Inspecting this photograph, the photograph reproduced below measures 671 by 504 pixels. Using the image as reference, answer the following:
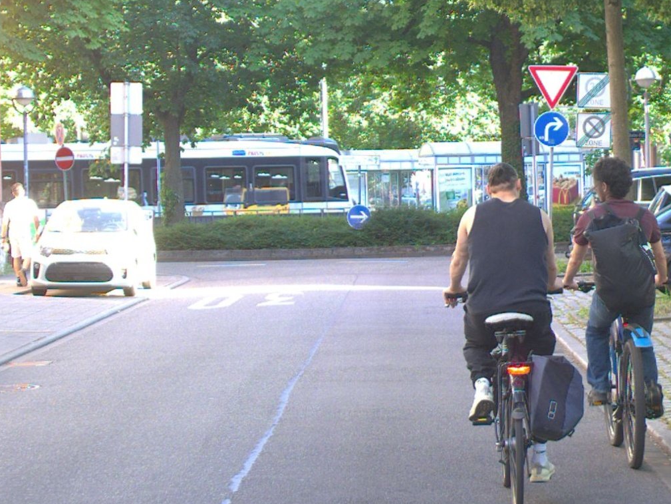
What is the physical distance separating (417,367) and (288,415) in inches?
162

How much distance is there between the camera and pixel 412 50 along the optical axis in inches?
2106

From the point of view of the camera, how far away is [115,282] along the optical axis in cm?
3499

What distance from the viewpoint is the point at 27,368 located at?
2175 centimetres

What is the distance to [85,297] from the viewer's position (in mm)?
33726

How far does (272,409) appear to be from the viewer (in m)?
16.6

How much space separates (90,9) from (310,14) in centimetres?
749

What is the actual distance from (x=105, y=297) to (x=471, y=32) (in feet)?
76.8

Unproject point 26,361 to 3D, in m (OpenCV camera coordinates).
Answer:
(-3.04, 1.07, 22.66)

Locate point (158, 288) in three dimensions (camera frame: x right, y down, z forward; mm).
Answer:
(-2755, 569, 35659)

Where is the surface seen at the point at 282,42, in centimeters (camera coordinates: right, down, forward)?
(-128, -508, 5589)

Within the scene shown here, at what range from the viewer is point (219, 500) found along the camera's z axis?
39.0ft

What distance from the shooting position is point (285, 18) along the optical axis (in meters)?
56.1

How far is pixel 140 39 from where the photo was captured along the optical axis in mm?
59291

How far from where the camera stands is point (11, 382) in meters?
20.2
